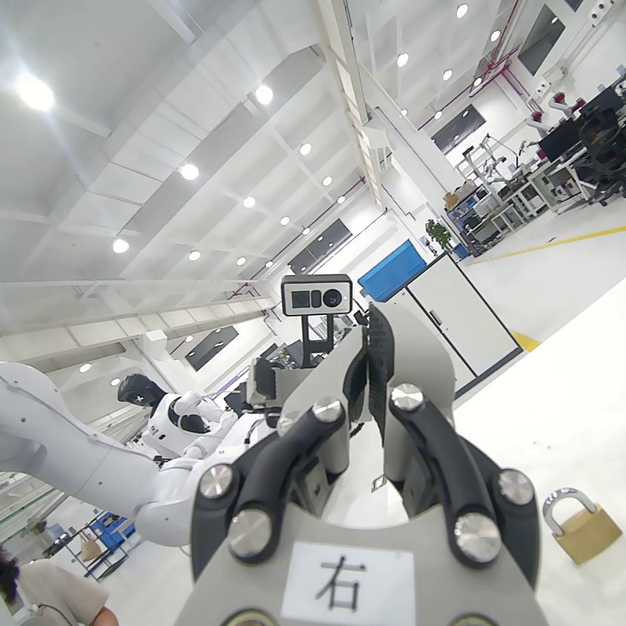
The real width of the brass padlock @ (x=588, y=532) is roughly 0.04 m.
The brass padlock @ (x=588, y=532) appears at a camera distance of 0.22 m.
